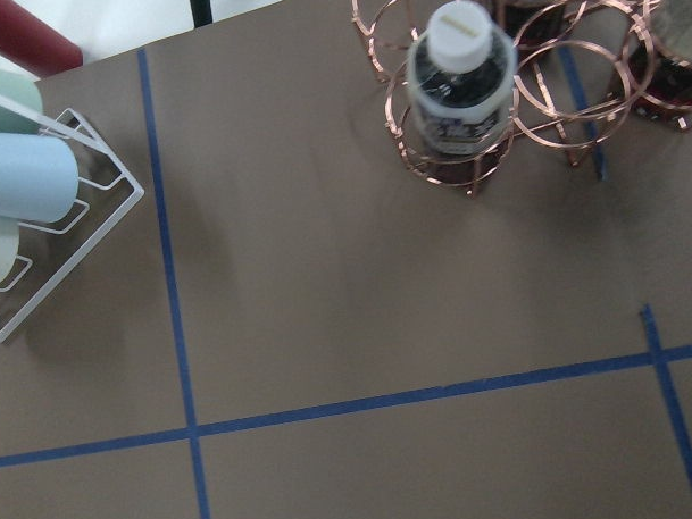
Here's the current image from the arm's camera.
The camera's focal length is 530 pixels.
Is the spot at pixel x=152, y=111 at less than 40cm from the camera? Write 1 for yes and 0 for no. 0
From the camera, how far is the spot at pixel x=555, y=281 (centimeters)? Estimated at 43.3cm.
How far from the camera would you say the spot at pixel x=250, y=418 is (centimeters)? Around 47.9cm.
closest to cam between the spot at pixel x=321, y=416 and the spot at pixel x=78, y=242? the spot at pixel x=321, y=416
